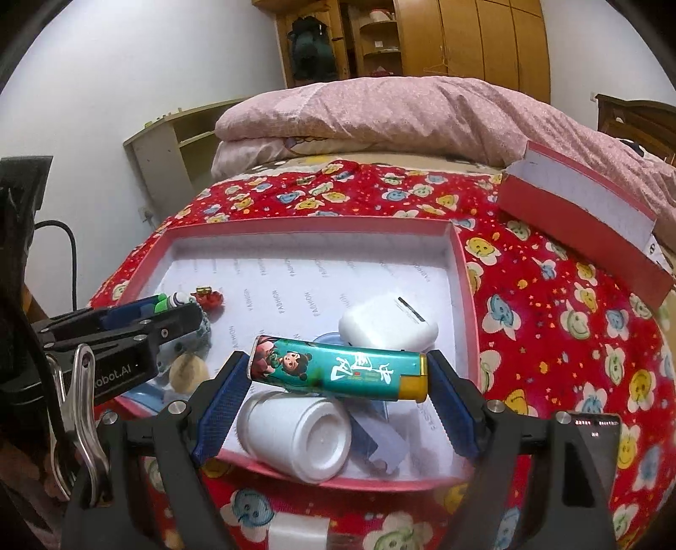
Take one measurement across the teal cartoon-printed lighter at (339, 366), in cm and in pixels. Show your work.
Real span ~ 2.2 cm
Edge pixels: (337, 396), (342, 345)
Span in pixels = sqrt((342 - 337)**2 + (396 - 345)**2) = 51 px
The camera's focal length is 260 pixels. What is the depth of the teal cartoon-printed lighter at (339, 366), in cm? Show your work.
Distance from the camera = focal length * real span / span in pixels = 260 * 2.2 / 51 = 11.2 cm
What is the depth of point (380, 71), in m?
2.20
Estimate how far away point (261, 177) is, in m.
0.48
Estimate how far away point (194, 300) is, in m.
0.16
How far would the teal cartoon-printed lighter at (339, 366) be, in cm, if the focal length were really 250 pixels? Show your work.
Distance from the camera = focal length * real span / span in pixels = 250 * 2.2 / 51 = 10.8 cm
